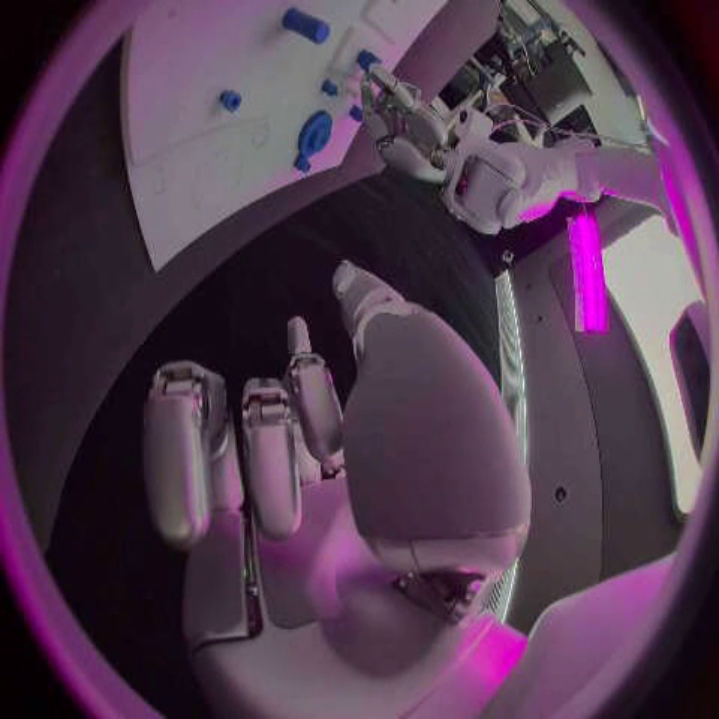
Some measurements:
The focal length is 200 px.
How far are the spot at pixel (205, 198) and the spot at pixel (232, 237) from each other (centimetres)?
Roughly 10.5 centimetres in a straight line.
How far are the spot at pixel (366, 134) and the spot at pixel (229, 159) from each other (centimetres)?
Roughly 37.5 centimetres in a straight line.
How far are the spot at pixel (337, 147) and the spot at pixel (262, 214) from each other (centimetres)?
Roughly 17.3 centimetres in a straight line.
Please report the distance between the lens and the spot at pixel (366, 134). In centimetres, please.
That's 36.2 centimetres.
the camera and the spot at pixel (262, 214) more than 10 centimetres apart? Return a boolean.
true
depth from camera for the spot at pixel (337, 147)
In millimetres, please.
I'd estimate 297 millimetres.
